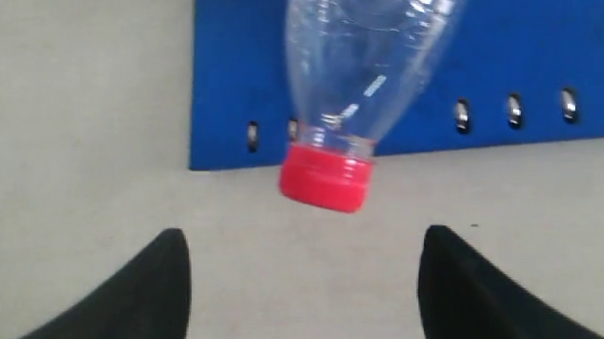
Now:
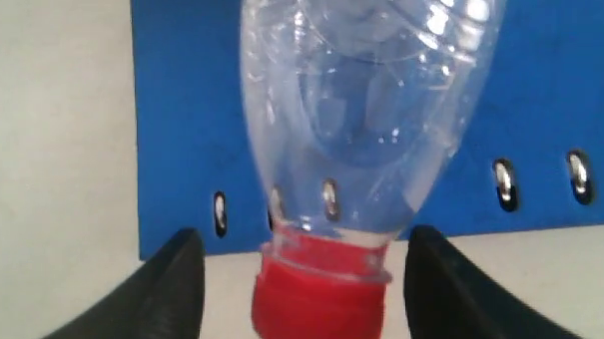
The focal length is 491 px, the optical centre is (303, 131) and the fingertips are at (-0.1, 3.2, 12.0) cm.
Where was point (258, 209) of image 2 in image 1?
[281, 134]
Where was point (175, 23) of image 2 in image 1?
out of view
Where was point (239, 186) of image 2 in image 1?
[268, 117]
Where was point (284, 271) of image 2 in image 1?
[305, 152]
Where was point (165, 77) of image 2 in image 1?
[221, 36]
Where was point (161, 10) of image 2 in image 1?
out of view
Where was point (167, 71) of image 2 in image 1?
[223, 32]
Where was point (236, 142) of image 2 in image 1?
[269, 86]
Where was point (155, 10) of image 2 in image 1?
out of view
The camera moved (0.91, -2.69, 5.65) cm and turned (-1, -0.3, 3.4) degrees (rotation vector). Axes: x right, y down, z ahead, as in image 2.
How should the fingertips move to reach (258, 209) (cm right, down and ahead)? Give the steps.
Same point in image 1: (281, 134)
Lens distortion: small
Corrected for the turn = (281, 134) rotated by (1, 0.3, -3.4) degrees = (284, 127)
Disparity in y = 127 − 209 = -82 px
Pixels from centre = 127 − 131 = -4 px
Depth = (focal length × move down − pixels from centre × move ahead) / disparity = (491 × (-2.69) − (-4) × 5.65) / (-82) = (-1320.79 − (-22.6)) / (-82) = -1298.19 / (-82) = 15.8 cm
Right of the camera = (x − centre x) × depth / focal length = (258 − 303) × 15.8 / 491 = -1.4 cm
Down from the camera = (y − centre y) × depth / focal length = (209 − 131) × 15.8 / 491 = 2.5 cm
From the fingertips = (right, down, depth) − fingertips = (-1.4, 2.5, 15.8) − (-0.1, 3.2, 12.0) = (-1.3, -0.7, 3.8) cm
Between the fingers? no
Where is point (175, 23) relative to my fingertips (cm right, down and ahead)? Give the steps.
Same point in image 1: out of view, so can't triangulate
Estimated depth ≈ 17.6 cm
Right of the camera = (x − centre x) × depth / focal length = (175 − 303) × 17.6 / 491 = -4.6 cm
Down from the camera = (y − centre y) × depth / focal length = (23 − 131) × 17.6 / 491 = -3.9 cm
From the fingertips = (right, down, depth) − fingertips = (-4.6, -3.9, 17.6) − (-0.1, 3.2, 12.0) = (-4.5, -7.1, 5.6) cm
Between the fingers? no
